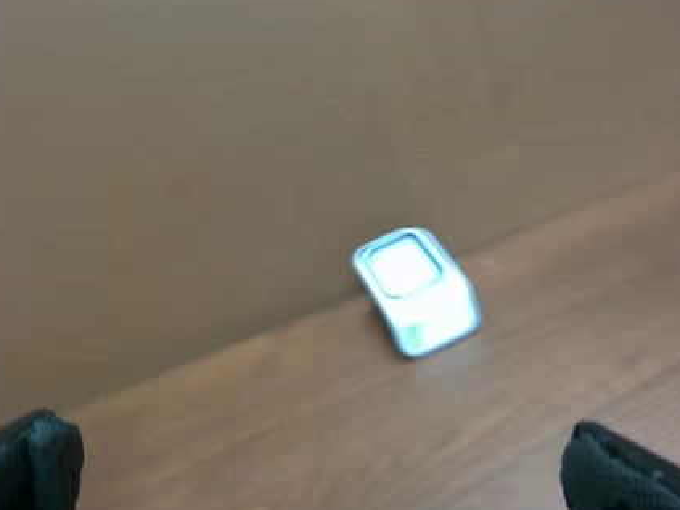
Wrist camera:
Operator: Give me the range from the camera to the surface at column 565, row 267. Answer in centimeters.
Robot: about 63 cm
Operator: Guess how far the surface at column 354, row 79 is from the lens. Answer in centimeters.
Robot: about 58 cm
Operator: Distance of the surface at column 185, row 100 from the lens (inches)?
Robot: about 22 in
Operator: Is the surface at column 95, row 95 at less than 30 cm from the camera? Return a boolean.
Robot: false
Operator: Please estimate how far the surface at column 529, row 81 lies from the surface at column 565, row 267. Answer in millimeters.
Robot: about 224 mm
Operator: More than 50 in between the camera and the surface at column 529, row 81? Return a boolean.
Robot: false
